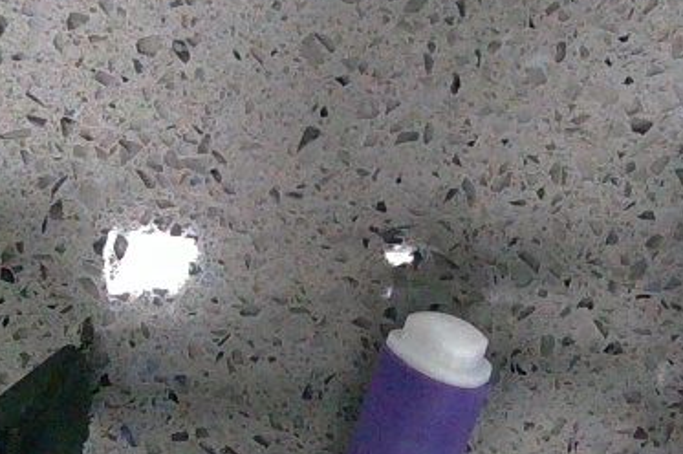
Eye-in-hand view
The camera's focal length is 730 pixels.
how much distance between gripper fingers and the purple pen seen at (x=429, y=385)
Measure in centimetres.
0.9 centimetres
